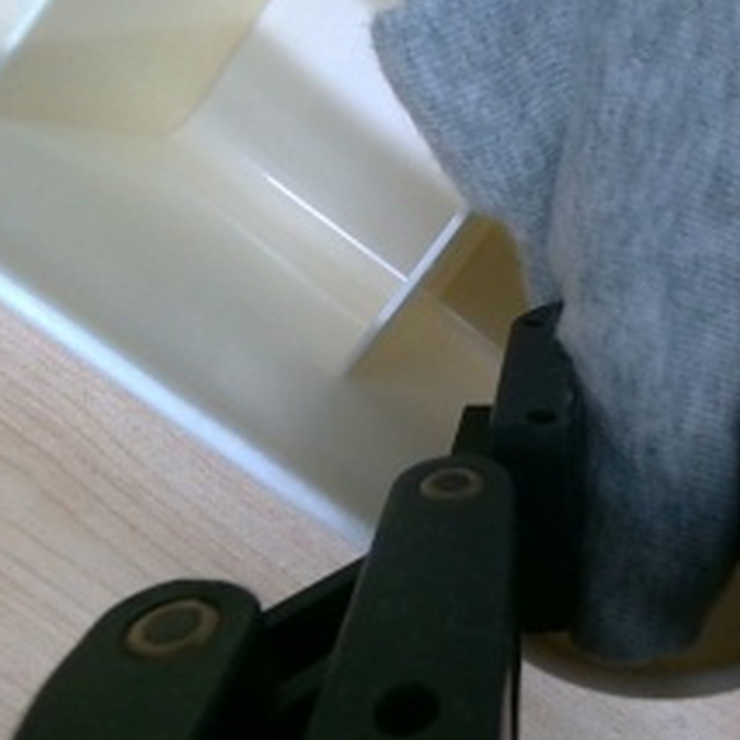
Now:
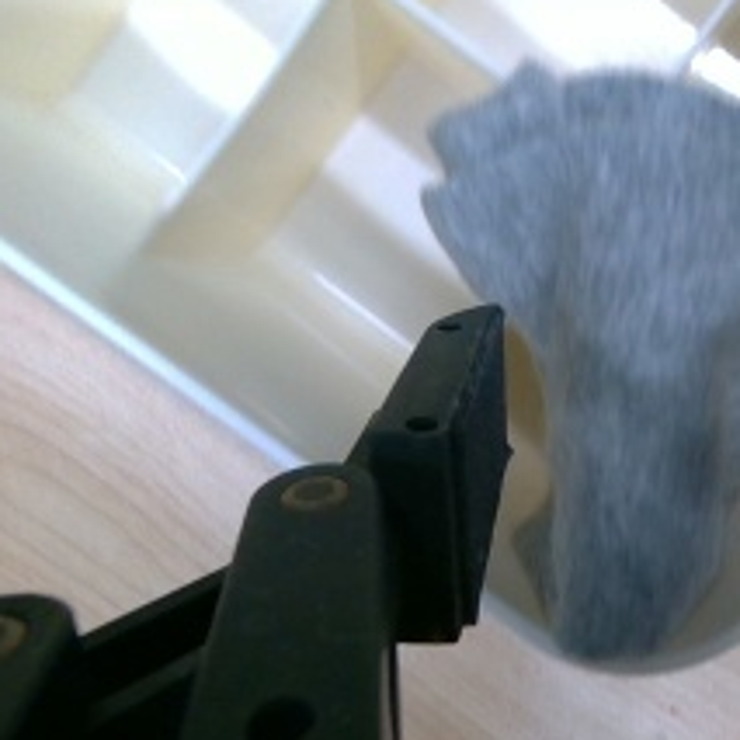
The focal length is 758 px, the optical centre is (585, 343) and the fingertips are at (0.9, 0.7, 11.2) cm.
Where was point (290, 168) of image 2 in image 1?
[206, 18]
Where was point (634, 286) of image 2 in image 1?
[684, 132]
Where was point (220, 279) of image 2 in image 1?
[120, 162]
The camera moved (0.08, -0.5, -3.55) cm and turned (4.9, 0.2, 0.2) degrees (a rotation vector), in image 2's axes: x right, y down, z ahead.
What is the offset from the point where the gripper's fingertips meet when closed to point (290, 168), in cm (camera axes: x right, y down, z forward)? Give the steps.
Match in image 1: (206, 18)
Lens distortion: small
With the camera's turn undone = (206, 18) rotated by (-4.9, -0.2, -0.2) degrees = (214, 93)
Shift in x = 214 − 290 = -76 px
Pixels from centre = 214 − 585 = -371 px
Depth = (focal length × move right − pixels from centre × move ahead) / shift = (758 × 0.08 − (-371) × (-3.55)) / (-76) = (60.64 − 1317.05) / (-76) = -1256.41 / (-76) = 16.5 cm
Right of the camera = (x − centre x) × depth / focal length = (290 − 585) × 16.5 / 758 = -6.4 cm
Down from the camera = (y − centre y) × depth / focal length = (168 − 343) × 16.5 / 758 = -3.8 cm
From the fingertips = (right, down, depth) − fingertips = (-6.4, -3.8, 16.5) − (0.9, 0.7, 11.2) = (-7.3, -4.5, 5.3) cm
Between the fingers? no
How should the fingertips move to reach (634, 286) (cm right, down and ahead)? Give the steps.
Match in image 1: (684, 132)
Lens distortion: small
With the camera's turn undone = (684, 132) rotated by (-4.9, -0.2, -0.2) degrees = (679, 200)
Shift in y = 200 − 286 = -86 px
Pixels from centre = 200 − 343 = -143 px
Depth = (focal length × move down − pixels from centre × move ahead) / shift = (758 × (-0.5) − (-143) × (-3.55)) / (-86) = (-379 − 507.65) / (-86) = -886.65 / (-86) = 10.3 cm
Right of the camera = (x − centre x) × depth / focal length = (634 − 585) × 10.3 / 758 = 0.7 cm
Down from the camera = (y − centre y) × depth / focal length = (286 − 343) × 10.3 / 758 = -0.8 cm
From the fingertips = (right, down, depth) − fingertips = (0.7, -0.8, 10.3) − (0.9, 0.7, 11.2) = (-0.2, -1.5, -0.9) cm
Between the fingers? maybe
